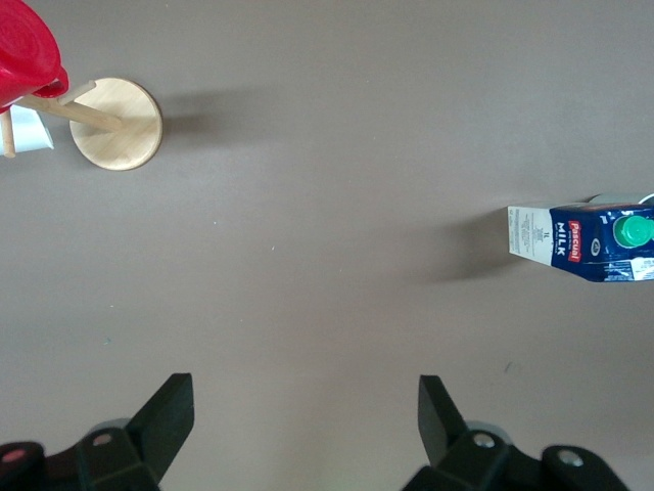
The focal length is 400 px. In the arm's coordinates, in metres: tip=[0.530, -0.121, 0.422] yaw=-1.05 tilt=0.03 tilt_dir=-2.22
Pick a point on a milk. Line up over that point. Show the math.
Milk: at (581, 237)
Spot straight below the gripper: (320, 259)
Error right in the image ≈ 0.284 m
Error up in the image ≈ 0.041 m
Image right, in the arm's axes = (cos(yaw), sin(yaw)) = (cos(-1.05), sin(-1.05)) = (0.498, -0.867)
Image up, in the arm's axes = (-sin(yaw), cos(yaw)) = (0.867, 0.498)
Move = error right × image right + error up × image up = 0.284 × (0.498, -0.867) + 0.041 × (0.867, 0.498) = (0.177, -0.226) m
New position = tip + move = (0.530, -0.121) + (0.177, -0.226) = (0.707, -0.347) m
Distance to move = √(0.177² + (-0.226)²) = 0.287 m
Lined up already (within 0.02 m)? 0.287 ≥ 0.02, so no
